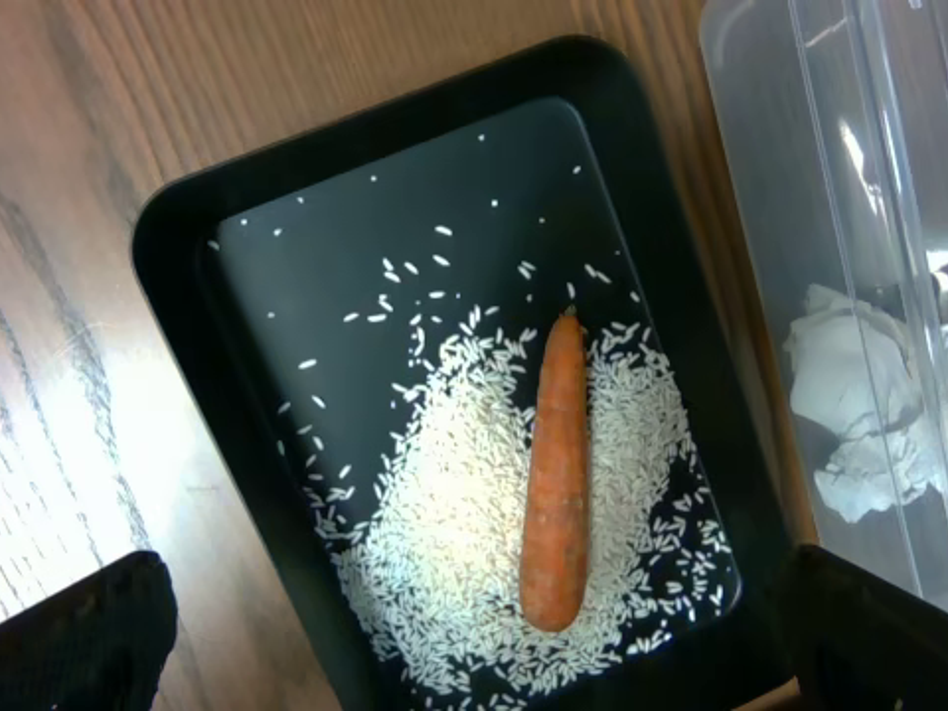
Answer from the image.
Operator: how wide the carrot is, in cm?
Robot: 2.2 centimeters.
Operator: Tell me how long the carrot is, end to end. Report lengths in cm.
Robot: 12.9 centimeters.
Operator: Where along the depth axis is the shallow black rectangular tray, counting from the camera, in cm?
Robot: 26.2 centimeters.
